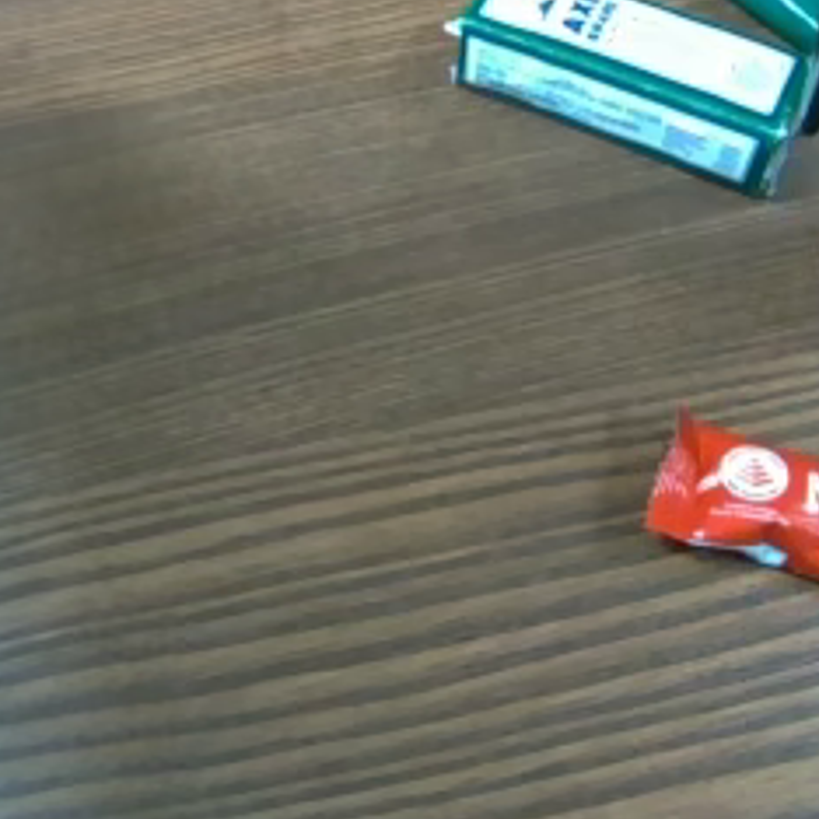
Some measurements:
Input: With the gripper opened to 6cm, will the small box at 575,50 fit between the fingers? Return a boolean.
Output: True
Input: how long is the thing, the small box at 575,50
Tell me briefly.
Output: In the real world, the longest dimension of the small box at 575,50 is about 9cm.
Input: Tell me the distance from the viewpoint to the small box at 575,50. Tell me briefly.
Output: Looking through the camera, the small box at 575,50 is about 30cm away.
